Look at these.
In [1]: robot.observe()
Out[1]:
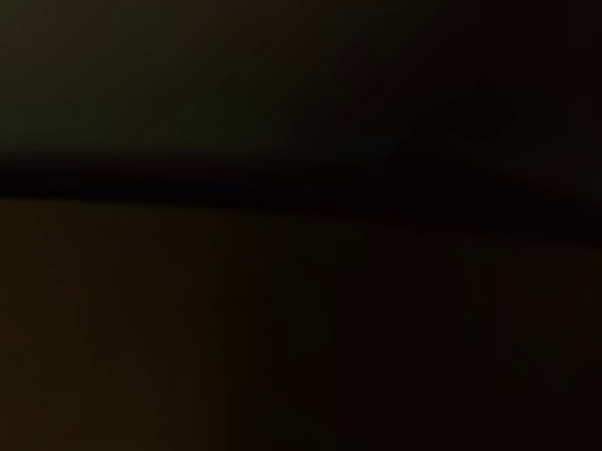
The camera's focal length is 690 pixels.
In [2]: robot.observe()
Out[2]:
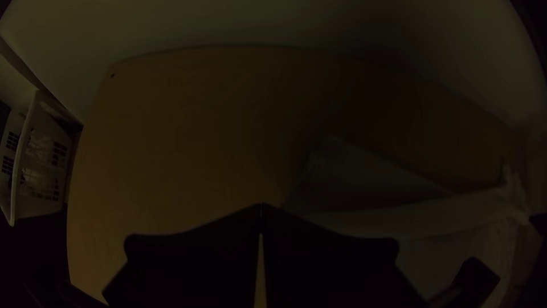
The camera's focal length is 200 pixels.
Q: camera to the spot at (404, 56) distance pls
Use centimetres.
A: About 20.3 centimetres from the camera.
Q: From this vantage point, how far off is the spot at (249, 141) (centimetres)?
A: Around 17.7 centimetres.
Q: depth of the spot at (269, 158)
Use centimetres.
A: It's 17.1 centimetres away.
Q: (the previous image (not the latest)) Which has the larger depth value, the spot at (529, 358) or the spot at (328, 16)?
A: Farther: the spot at (529, 358)
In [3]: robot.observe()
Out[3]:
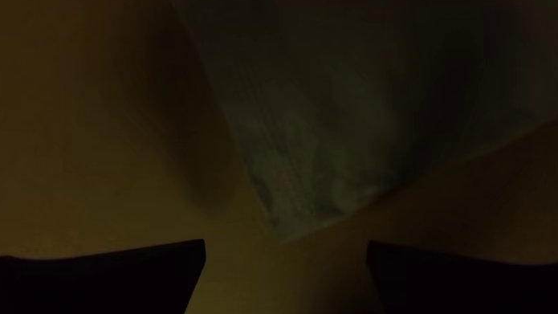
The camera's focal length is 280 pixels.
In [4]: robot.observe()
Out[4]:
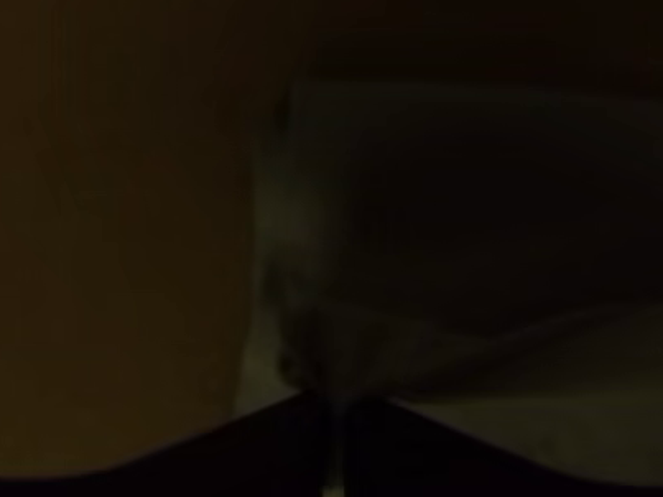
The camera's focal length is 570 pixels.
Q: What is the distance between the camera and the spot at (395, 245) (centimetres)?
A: Close to 14.6 centimetres.
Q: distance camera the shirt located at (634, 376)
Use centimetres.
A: Maybe 14.5 centimetres.
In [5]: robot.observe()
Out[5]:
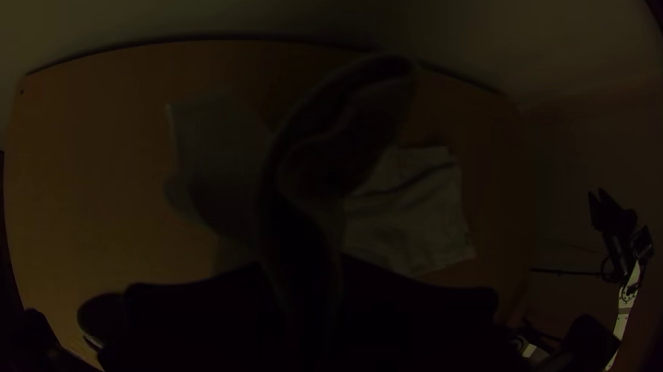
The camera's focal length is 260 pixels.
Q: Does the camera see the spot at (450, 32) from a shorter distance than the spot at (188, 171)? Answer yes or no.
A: no
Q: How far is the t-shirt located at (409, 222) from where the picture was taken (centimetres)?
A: Estimated at 38.5 centimetres.
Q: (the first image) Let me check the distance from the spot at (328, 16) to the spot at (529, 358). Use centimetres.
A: Estimated: 11.2 centimetres.
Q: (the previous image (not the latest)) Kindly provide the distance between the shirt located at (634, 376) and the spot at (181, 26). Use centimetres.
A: I'd say 17.3 centimetres.
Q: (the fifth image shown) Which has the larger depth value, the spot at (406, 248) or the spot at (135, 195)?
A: I think the spot at (406, 248).
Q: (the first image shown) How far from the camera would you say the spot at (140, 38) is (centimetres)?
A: Somewhere near 17.0 centimetres.
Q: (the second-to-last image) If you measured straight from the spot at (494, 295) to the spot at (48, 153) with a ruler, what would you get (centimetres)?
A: Approximately 13.8 centimetres.
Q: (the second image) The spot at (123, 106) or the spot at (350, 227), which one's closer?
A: I'd say the spot at (350, 227).
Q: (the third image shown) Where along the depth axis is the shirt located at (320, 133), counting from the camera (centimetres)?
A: Somewhere near 11.5 centimetres.
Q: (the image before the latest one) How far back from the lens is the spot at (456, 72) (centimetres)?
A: That's 16.6 centimetres.
